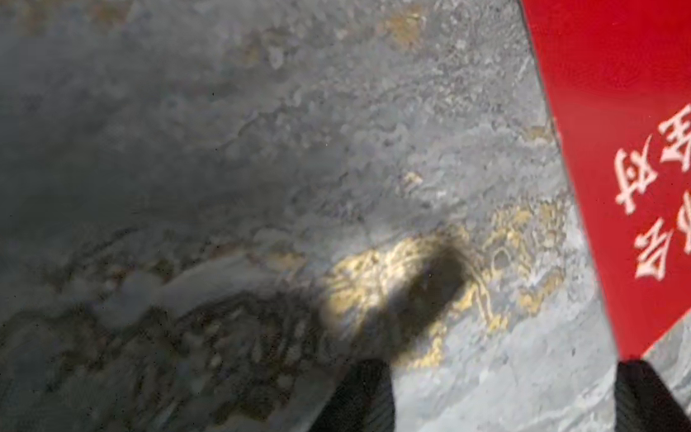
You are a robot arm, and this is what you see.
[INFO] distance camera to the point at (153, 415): 11.2 cm
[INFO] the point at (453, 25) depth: 10.7 cm
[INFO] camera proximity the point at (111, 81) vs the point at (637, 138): The point at (111, 81)
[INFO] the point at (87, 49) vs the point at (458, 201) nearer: The point at (87, 49)
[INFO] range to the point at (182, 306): 10.8 cm
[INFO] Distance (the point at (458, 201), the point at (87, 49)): 6.9 cm
